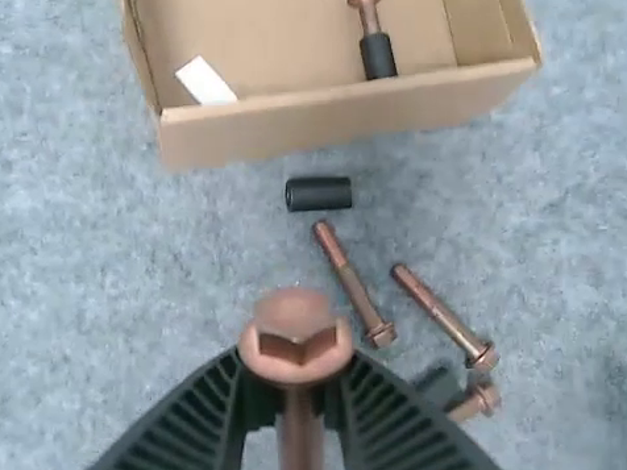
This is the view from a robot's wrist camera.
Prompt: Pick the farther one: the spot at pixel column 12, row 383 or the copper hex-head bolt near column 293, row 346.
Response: the spot at pixel column 12, row 383

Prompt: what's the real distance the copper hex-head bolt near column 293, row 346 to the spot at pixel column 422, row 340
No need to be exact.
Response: 22 cm

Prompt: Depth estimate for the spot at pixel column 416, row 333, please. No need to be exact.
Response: 33 cm

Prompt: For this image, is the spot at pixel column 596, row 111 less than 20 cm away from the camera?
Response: no

